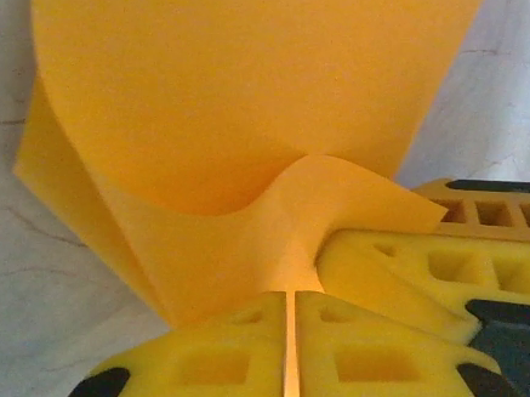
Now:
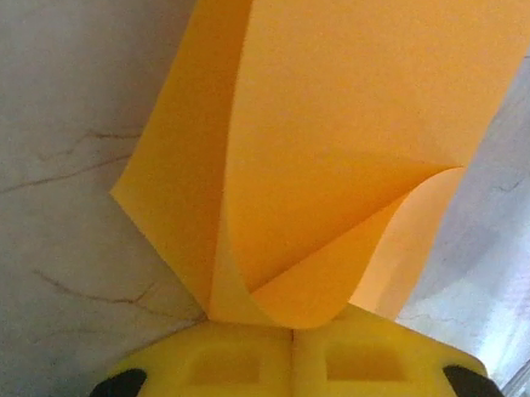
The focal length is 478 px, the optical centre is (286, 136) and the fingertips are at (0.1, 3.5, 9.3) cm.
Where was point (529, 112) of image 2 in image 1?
[478, 103]
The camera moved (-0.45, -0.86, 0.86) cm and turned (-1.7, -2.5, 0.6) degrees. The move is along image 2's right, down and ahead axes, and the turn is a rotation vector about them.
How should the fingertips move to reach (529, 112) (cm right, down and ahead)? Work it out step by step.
Same point in image 1: (478, 103)
Lens distortion: small
Without the rotation = (478, 103) rotated by (1.7, 2.5, -0.6) degrees = (503, 86)
Disparity in x = 503 - 529 = -26 px
Pixels from centre = 503 - 286 = 217 px
Depth = (focal length * move right - pixels from centre * move ahead) / disparity = (478 * (-0.45) - 217 * 0.86) / (-26) = (-215.1 - 186.62) / (-26) = -401.72 / (-26) = 15.5 cm
Right of the camera = (x - centre x) * depth / focal length = (529 - 286) * 15.5 / 478 = 7.9 cm
Down from the camera = (y - centre y) * depth / focal length = (112 - 136) * 15.5 / 478 = -0.8 cm
From the fingertips = (right, down, depth) - fingertips = (7.9, -0.8, 15.5) - (0.1, 3.5, 9.3) = (7.8, -4.3, 6.2) cm
Is that point where the fingertips would close? no
